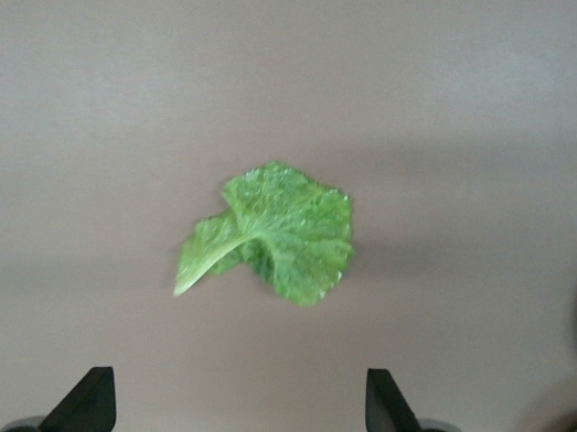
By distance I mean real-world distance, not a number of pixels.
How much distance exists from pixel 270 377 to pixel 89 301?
7.71 inches

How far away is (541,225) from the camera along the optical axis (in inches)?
16.14

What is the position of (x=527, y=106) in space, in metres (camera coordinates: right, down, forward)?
(0.209, -0.096, 0.386)

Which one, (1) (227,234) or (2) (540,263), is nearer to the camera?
(1) (227,234)

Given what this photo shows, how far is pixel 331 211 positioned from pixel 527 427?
32.4 centimetres

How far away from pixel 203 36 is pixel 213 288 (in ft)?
0.739

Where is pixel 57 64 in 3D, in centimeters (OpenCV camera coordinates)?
(-19.7, -12.9, 35.7)

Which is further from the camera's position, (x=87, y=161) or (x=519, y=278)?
(x=519, y=278)

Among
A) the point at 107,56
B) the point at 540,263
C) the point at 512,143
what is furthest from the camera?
the point at 540,263

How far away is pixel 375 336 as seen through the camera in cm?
42.7

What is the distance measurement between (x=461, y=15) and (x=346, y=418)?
1.304 ft

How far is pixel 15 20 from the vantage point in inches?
13.69

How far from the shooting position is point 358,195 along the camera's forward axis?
0.395 m

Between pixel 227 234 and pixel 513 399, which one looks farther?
pixel 513 399

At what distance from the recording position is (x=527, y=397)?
1.477 feet

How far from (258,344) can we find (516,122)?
31.5 cm

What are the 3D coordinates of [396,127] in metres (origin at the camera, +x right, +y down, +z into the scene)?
(0.094, -0.078, 0.384)

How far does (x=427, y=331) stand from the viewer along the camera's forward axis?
1.405 feet

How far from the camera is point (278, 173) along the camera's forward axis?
0.385 m

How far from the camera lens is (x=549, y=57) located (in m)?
0.378

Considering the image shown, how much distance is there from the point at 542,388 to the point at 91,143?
0.508 meters

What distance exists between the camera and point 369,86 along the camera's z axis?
37.5cm

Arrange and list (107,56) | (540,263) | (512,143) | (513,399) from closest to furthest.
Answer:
(107,56), (512,143), (540,263), (513,399)
